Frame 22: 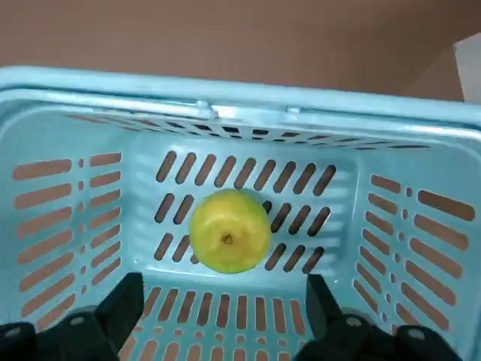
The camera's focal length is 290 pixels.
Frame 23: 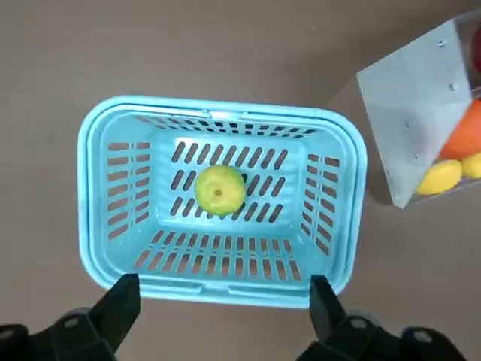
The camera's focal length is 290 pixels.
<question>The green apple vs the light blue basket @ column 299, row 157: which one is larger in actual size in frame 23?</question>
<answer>The light blue basket</answer>
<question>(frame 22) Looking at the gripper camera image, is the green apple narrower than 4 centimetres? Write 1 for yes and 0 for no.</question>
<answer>0</answer>
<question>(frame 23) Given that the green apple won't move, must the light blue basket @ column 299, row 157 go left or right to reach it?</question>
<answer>Left</answer>
